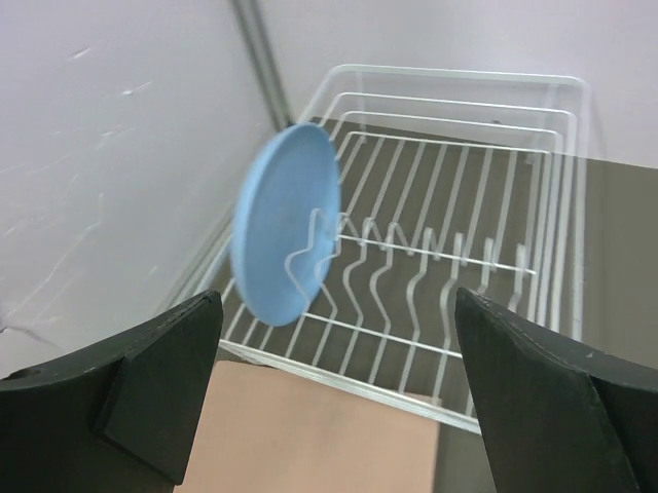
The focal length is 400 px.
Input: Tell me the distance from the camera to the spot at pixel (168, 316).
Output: In this image, the depth of the spot at pixel (168, 316) is roughly 114 mm.
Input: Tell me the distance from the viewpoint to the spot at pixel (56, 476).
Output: Measured from the camera, the spot at pixel (56, 476) is 67 mm away.
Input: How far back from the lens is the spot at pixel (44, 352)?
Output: Relative to the camera, the spot at pixel (44, 352) sits at a depth of 426 mm.
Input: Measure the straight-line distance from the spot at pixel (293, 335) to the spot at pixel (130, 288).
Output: distance from the spot at pixel (293, 335) to the spot at pixel (130, 288) is roughly 228 mm
